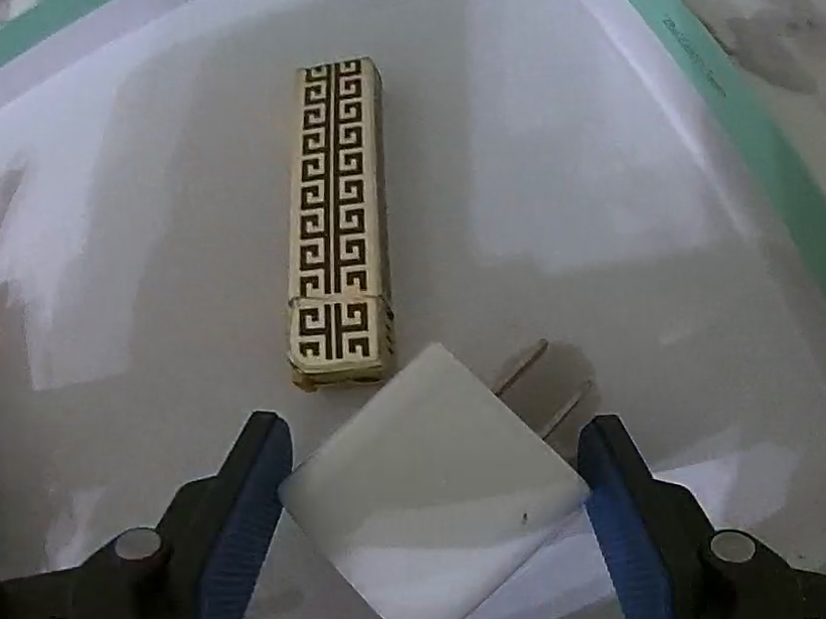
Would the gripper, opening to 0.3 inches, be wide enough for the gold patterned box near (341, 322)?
No.
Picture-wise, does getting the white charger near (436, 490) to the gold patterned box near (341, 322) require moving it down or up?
Up.
